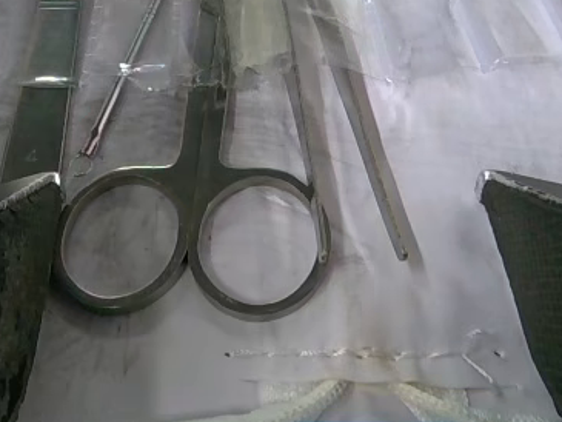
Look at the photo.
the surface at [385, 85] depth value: 11.2 centimeters
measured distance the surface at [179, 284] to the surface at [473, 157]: 5.2 centimeters
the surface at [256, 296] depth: 8.8 centimeters
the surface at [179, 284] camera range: 8.9 centimeters
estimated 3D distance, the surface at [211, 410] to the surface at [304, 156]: 4.4 centimeters
